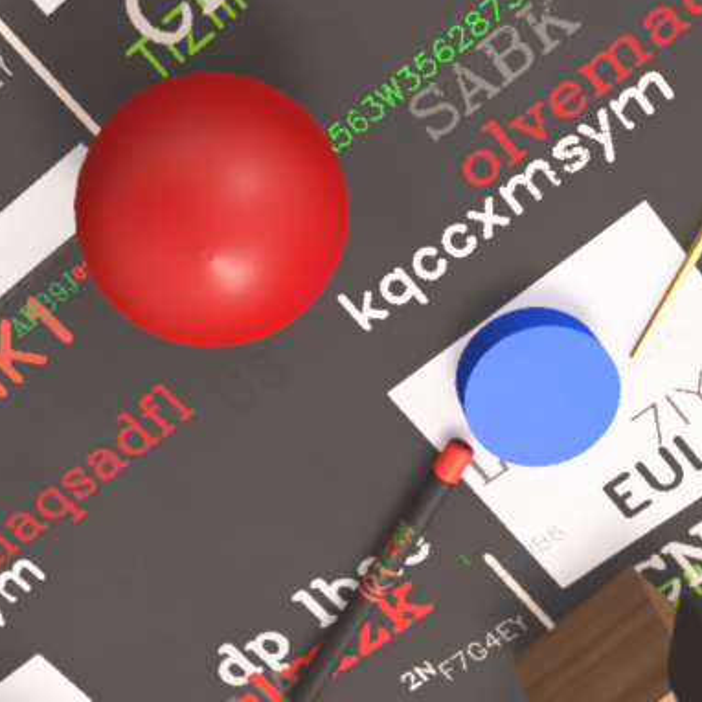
the ball at (210,210) fingertip range - 11.8 cm.
TCP lateral offset to the driver bit at (701,239) - 12.1 cm right.
the cap at (537,386) horizontal side vs hand - Right.
the spot at (405,21) along-axis offset from the fingertips - 18.5 cm.
